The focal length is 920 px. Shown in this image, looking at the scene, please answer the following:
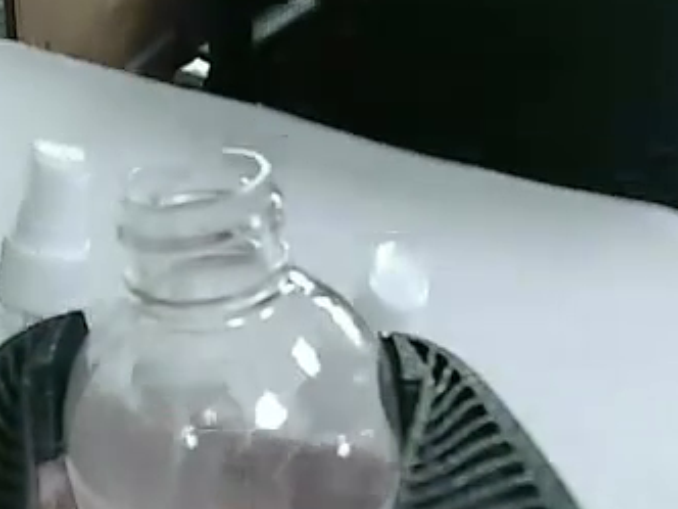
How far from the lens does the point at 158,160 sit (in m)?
0.496

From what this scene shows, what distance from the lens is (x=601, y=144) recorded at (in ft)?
2.127

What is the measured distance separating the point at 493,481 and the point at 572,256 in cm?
39.7

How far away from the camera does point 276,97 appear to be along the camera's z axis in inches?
28.24

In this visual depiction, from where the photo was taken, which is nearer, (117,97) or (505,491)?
(505,491)

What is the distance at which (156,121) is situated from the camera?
52.9 centimetres

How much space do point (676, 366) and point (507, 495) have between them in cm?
35.7

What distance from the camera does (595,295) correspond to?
46.0 centimetres

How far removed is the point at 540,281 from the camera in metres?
0.462

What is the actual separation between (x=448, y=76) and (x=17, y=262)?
46.6 centimetres

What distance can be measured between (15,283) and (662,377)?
0.296 meters

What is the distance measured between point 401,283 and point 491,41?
0.249m

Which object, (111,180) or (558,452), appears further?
(111,180)

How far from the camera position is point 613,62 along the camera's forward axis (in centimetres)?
60.2

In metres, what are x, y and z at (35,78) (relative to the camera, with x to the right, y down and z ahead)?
(-0.186, -0.108, 0.547)

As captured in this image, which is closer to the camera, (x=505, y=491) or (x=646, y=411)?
(x=505, y=491)

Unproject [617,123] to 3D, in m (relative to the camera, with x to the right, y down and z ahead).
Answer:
(0.184, -0.088, 0.633)

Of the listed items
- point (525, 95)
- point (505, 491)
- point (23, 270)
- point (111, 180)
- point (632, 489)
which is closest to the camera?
point (505, 491)

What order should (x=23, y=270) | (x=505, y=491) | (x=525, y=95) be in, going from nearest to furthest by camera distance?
(x=505, y=491) → (x=23, y=270) → (x=525, y=95)

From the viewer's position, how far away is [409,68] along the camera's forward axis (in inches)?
25.84

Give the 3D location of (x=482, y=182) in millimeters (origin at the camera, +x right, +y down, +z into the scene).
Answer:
(80, -40, 525)

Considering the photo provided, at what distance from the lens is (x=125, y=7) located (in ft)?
4.813

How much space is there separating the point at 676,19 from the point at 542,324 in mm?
238
